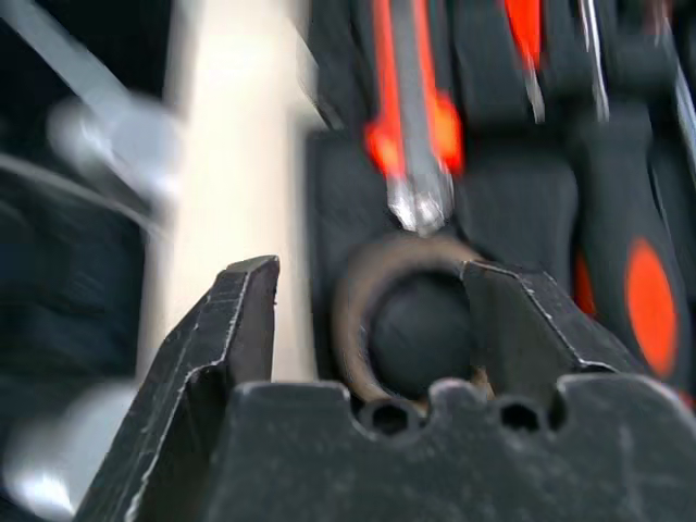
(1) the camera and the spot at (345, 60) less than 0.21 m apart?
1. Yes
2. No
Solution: 1
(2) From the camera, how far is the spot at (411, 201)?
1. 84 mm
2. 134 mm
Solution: 2
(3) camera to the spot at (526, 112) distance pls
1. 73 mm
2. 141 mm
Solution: 2
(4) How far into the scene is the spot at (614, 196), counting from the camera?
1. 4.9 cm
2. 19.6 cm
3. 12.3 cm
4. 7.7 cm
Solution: 3
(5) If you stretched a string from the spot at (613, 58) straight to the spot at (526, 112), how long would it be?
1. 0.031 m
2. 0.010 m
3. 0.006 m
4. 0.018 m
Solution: 1
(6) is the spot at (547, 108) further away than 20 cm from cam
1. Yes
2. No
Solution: 2
